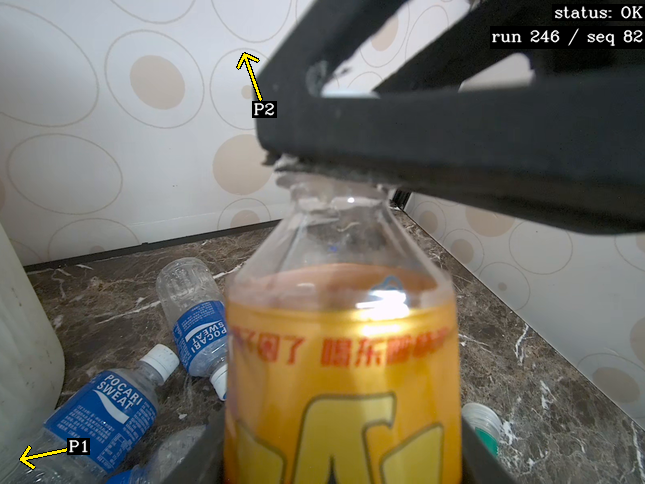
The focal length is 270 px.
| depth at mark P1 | 19.6 centimetres |
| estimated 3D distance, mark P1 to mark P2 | 42.8 centimetres |
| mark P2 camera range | 37.3 centimetres |
